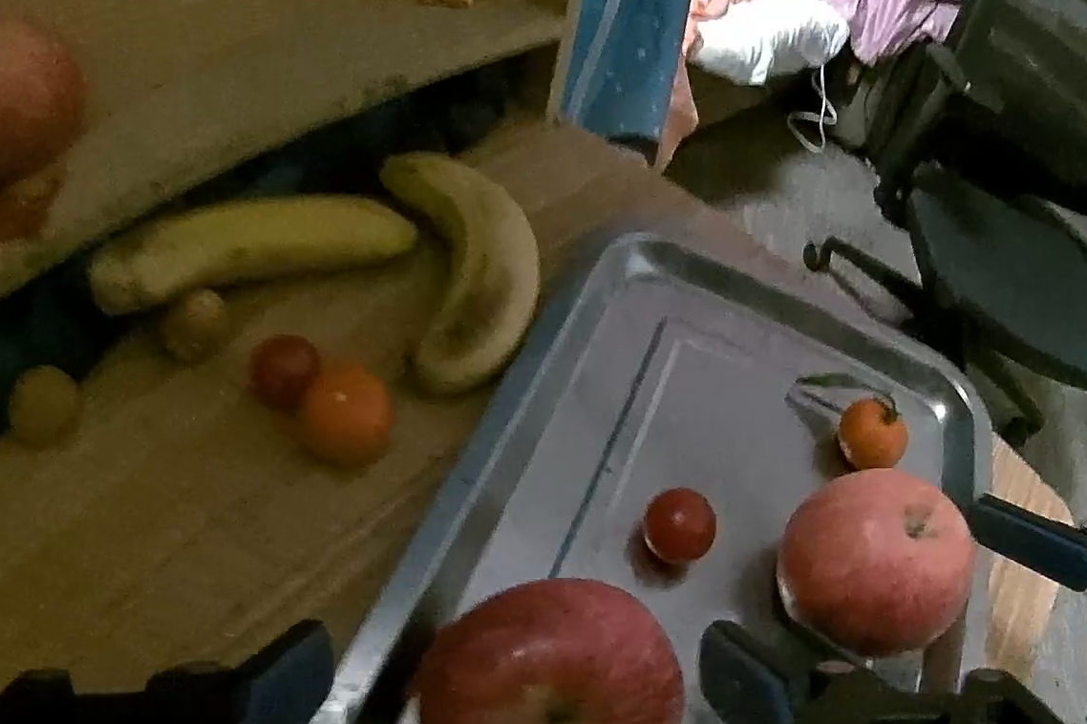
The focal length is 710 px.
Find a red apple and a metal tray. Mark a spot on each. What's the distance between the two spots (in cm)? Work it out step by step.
Red apple: at (555, 689), depth ≈ 16.0 cm
Metal tray: at (661, 370), depth ≈ 28.3 cm
Difference across the image ≈ 10.4 cm
Depth difference = 28.3 − 16.0 = 12.3 cm
Distance = √(difference across the image² + depth difference²) = √(10.4² + 12.3²) = 16.1 cm
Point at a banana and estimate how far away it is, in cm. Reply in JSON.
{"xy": [480, 322], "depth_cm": 25.3}
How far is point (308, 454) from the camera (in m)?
0.243
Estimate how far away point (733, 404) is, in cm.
28.0
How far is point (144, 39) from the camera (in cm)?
25.1
